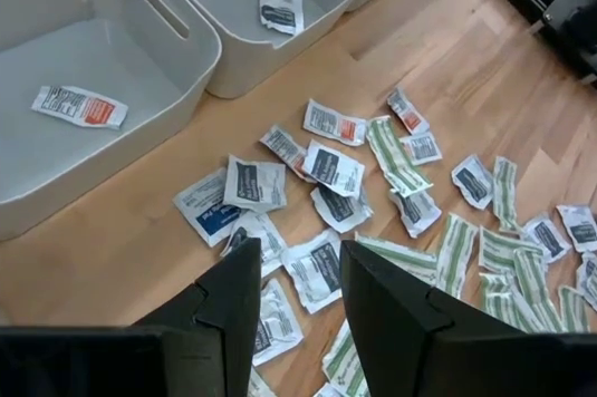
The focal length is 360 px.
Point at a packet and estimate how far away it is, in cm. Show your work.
Position in the image: (69, 103)
Edges: (39, 93), (121, 121)
Apparent size = sqrt((121 - 39)**2 + (121 - 93)**2) = 87 px
Physical size ~ 6.2 cm
Depth = focal length * physical size / apparent size = 360 * 6.2 / 87 = 25.7 cm
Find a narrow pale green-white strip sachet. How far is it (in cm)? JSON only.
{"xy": [461, 231], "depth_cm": 35.2}
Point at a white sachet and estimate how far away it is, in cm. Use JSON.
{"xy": [254, 192], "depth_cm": 29.1}
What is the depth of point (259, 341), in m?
0.26
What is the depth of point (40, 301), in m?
0.23
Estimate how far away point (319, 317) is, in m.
0.28
